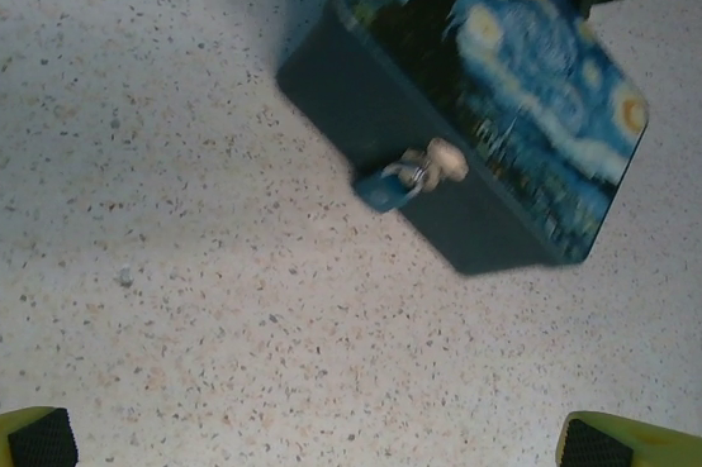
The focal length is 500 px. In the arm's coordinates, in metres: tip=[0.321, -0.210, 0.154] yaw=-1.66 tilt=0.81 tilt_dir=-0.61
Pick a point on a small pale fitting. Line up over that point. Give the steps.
Small pale fitting: at (431, 166)
Spot straight below the gripper: (165, 388)
Error right in the image ≈ 0.103 m
Error up in the image ≈ 0.102 m
Image right, in the arm's axes = (cos(yaw), sin(yaw)) = (cos(-1.66), sin(-1.66)) = (-0.089, -0.996)
Image up, in the arm's axes = (-sin(yaw), cos(yaw)) = (0.996, -0.089)
Move = error right × image right + error up × image up = 0.103 × (-0.089, -0.996) + 0.102 × (0.996, -0.089) = (0.092, -0.112) m
New position = tip + move = (0.321, -0.210) + (0.092, -0.112) = (0.413, -0.322) m
Length of the move = √(0.092² + (-0.112)²) = 0.145 m
Lined up before moving (within 0.02 m)? 0.145 ≥ 0.02, so no
